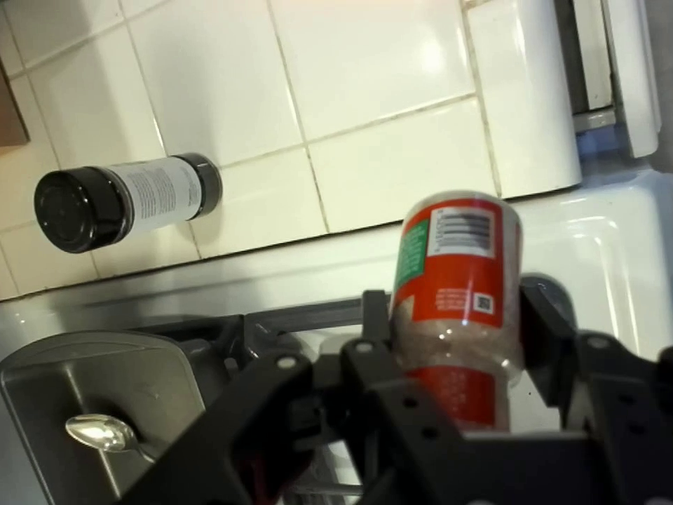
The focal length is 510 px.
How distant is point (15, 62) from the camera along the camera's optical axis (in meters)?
0.418

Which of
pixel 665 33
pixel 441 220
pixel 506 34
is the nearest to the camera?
pixel 441 220

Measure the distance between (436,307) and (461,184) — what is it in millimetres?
170

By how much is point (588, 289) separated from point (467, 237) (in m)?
0.161

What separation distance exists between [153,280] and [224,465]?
364 millimetres

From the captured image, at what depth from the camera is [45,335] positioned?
0.510m

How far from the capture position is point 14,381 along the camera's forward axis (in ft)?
1.432

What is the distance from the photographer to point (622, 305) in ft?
0.886

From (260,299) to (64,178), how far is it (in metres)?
0.158

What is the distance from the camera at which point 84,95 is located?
39.9cm

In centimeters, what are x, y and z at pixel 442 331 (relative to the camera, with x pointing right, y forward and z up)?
(2.9, 13.9, -2.1)

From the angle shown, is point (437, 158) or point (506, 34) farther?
point (437, 158)

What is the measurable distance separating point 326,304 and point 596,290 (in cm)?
17.3

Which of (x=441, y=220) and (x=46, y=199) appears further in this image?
(x=46, y=199)

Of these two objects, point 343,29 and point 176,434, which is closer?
point 343,29

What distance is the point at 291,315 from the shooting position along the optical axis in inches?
14.64

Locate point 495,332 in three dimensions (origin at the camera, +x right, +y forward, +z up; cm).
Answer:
(4.3, 13.8, -2.2)

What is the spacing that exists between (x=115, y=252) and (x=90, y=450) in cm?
19.3

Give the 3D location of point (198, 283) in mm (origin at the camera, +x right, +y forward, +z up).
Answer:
(-108, 408, -24)

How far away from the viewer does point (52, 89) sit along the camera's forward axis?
41.1 centimetres

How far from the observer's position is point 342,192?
1.079ft

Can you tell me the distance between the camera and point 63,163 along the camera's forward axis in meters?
0.427

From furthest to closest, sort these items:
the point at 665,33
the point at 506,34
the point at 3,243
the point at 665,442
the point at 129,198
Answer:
the point at 665,33 > the point at 3,243 > the point at 129,198 > the point at 506,34 > the point at 665,442
